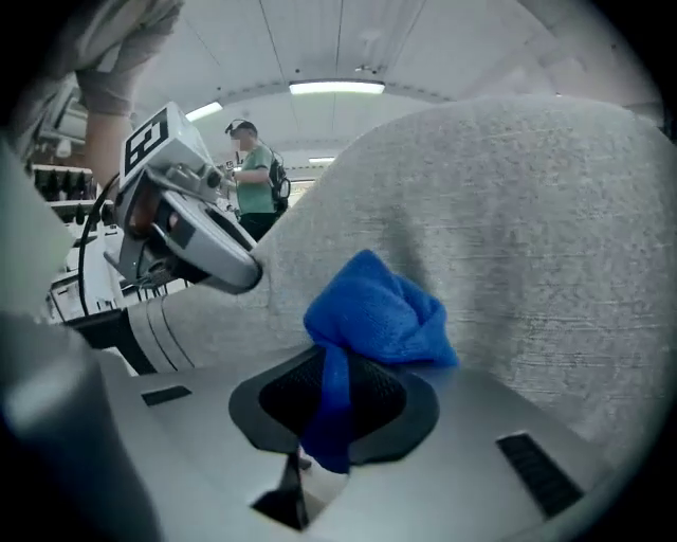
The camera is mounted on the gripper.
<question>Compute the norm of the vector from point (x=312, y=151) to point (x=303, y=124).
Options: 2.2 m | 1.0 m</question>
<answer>1.0 m</answer>
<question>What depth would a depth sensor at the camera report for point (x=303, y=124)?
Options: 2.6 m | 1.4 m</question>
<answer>2.6 m</answer>
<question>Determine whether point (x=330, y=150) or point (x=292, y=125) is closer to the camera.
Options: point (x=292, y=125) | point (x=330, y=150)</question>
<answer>point (x=292, y=125)</answer>
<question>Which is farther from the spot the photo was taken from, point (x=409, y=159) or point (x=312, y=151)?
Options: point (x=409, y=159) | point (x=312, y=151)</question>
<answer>point (x=312, y=151)</answer>
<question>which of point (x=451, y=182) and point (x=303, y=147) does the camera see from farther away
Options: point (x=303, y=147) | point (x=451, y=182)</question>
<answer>point (x=303, y=147)</answer>
